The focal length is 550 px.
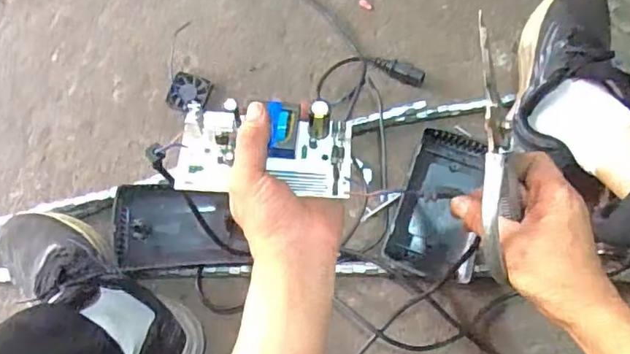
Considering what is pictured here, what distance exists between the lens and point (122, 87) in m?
0.733

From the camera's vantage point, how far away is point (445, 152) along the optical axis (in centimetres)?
65.1

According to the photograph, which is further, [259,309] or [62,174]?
[62,174]

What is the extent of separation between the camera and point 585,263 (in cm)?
37.3

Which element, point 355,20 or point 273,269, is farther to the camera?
point 355,20

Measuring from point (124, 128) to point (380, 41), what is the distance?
1.178 ft

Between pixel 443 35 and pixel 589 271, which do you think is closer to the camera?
pixel 589 271

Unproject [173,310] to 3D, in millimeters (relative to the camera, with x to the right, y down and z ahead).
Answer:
(-159, 150, 616)

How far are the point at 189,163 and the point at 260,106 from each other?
0.078 m

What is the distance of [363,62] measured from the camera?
2.345ft

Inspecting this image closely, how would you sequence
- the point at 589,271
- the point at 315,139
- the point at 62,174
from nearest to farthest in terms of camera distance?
the point at 589,271, the point at 315,139, the point at 62,174

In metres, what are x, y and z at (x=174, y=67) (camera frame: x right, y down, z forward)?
(-0.188, -0.146, 0.736)

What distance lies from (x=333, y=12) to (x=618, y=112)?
0.382 meters

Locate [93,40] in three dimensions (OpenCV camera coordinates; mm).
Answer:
(-308, -189, 764)

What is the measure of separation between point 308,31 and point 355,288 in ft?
1.157

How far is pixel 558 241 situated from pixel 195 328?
0.401 m

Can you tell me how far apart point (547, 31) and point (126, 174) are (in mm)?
546

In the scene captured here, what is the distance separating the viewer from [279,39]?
75.3 centimetres

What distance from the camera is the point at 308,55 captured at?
0.744m

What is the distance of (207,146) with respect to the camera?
17.72 inches

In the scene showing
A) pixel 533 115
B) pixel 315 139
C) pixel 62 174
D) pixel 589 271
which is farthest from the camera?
pixel 62 174

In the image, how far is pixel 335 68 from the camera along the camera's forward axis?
731 millimetres

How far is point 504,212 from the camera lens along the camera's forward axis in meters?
0.405
